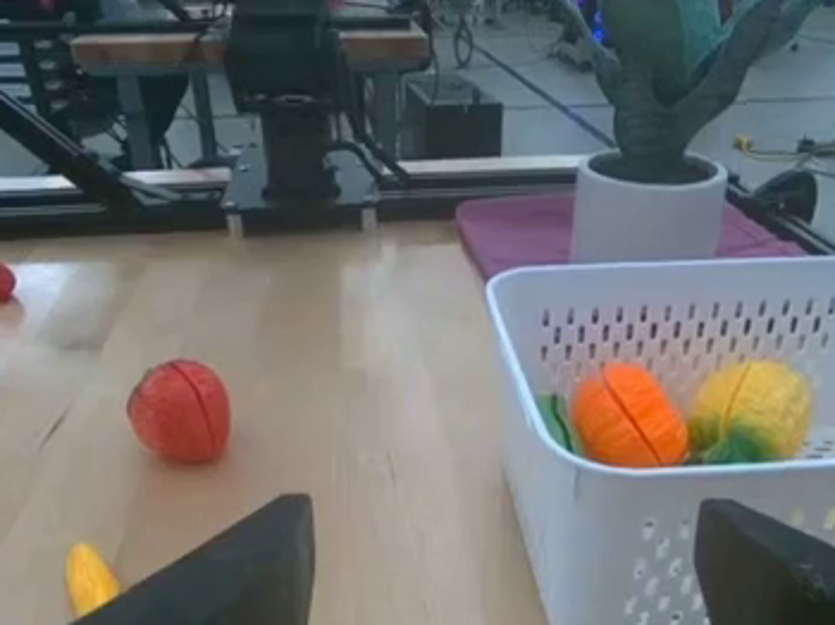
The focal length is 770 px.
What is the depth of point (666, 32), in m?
0.440
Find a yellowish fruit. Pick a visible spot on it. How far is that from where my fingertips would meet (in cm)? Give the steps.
Where the fingertips would meet: pixel (513, 545), depth ≈ 10.9 cm
Yellowish fruit: pixel (752, 411), depth ≈ 32.0 cm
Ahead = object depth − fingertip depth = 32.0 − 10.9 = 21.1 cm
Right of the fingertips ≈ 12.0 cm
Down from the fingertips ≈ -1.9 cm
Distance = √(ahead² + right² + down²) = √(21.1² + 12.0² + (-1.9)²) = 24.3 cm
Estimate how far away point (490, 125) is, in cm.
245.6
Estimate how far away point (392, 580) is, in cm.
30.4
